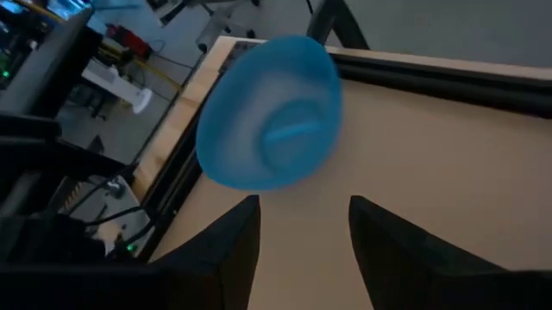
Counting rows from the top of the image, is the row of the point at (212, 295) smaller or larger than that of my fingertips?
The row number is larger for the point at (212, 295).

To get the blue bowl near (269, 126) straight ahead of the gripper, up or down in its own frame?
Shift down.

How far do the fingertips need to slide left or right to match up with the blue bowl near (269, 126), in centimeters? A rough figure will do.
Something like 2cm left.

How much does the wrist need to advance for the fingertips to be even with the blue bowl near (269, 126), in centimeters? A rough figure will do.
Roughly 25cm.

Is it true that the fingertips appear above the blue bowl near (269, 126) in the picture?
No.

